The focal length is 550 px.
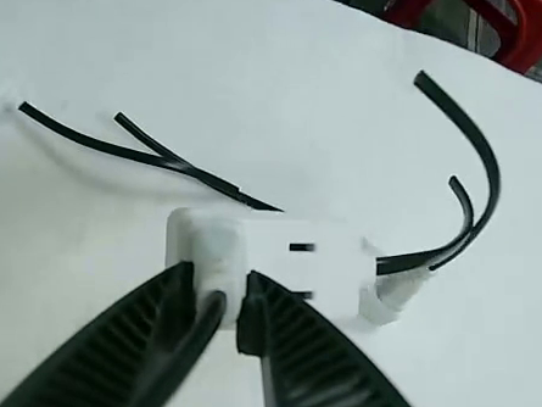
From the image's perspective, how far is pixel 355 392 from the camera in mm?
93

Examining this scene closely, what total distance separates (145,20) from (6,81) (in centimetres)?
9.0

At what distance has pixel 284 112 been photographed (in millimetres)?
331

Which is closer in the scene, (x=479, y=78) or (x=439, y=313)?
(x=439, y=313)

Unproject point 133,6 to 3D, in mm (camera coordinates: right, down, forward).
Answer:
(-82, -117, 327)

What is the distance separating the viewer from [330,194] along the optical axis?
12.60 inches

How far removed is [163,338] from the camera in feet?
0.355

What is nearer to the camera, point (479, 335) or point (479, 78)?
point (479, 335)

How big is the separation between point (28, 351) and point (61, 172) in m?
0.090

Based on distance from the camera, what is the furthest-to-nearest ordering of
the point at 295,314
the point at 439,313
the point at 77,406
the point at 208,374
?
the point at 439,313, the point at 208,374, the point at 295,314, the point at 77,406

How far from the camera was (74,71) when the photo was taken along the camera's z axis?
300 mm

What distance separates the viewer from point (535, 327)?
329mm

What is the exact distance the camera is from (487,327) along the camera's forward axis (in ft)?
1.047

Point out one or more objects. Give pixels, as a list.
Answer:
- white socket block (317, 267)
- white plug (205, 246)

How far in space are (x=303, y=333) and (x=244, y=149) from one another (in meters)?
0.213

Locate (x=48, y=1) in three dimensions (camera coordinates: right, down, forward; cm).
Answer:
(-12.7, -11.5, 31.1)

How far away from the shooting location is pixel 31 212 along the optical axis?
26.5 cm

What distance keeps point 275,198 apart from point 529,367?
0.565ft
